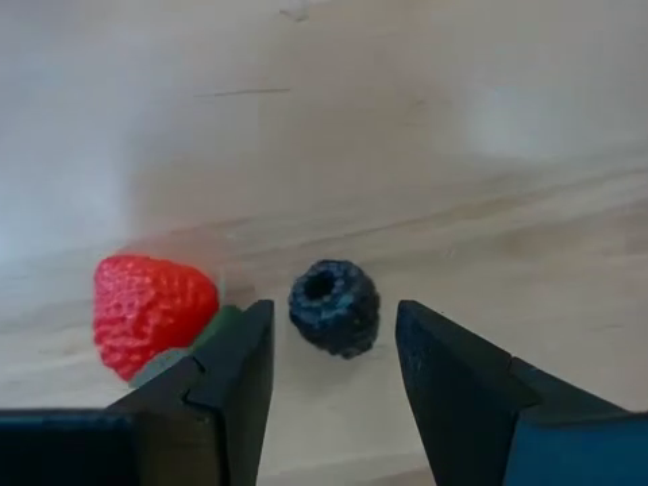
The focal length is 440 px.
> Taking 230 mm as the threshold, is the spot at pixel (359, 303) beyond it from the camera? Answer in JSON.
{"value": false}
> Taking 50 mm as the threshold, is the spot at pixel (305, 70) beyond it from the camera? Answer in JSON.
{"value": true}
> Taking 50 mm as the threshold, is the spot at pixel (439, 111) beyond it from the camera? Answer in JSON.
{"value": true}
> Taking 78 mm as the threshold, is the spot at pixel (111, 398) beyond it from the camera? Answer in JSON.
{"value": true}
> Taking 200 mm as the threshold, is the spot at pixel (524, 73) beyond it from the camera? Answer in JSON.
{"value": false}
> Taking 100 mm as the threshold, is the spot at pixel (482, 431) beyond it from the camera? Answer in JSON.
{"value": false}
